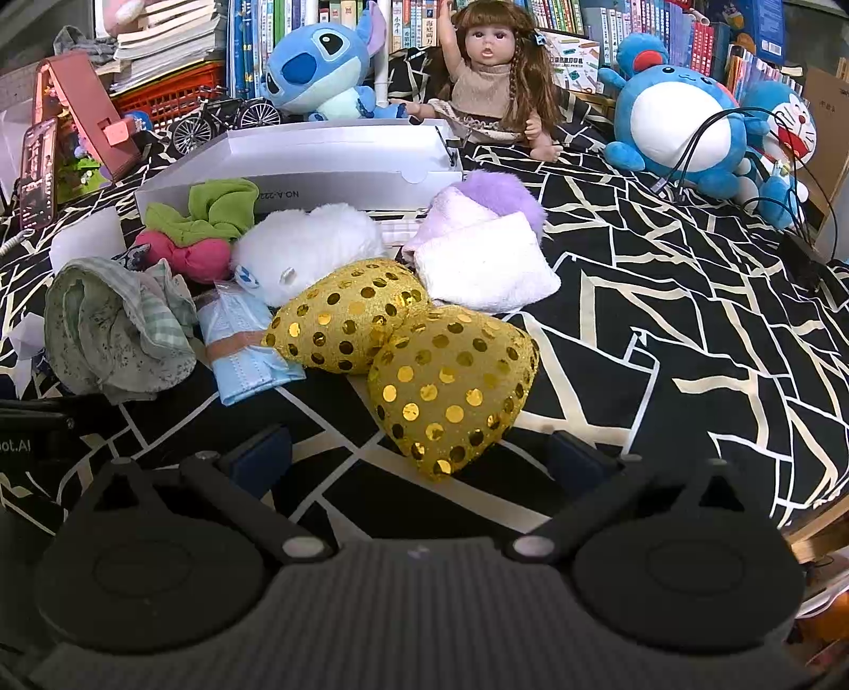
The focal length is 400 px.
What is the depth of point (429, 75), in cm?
50.8
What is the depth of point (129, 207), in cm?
33.7
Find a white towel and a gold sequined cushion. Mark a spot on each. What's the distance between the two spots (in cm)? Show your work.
White towel: pixel (491, 267), depth ≈ 18.2 cm
Gold sequined cushion: pixel (452, 377), depth ≈ 14.0 cm
Gap across the image ≈ 5.2 cm
Depth gap = 18.2 − 14.0 = 4.2 cm
Total distance = √(gap across the image² + depth gap²) = √(5.2² + 4.2²) = 6.7 cm
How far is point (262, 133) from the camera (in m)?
0.450
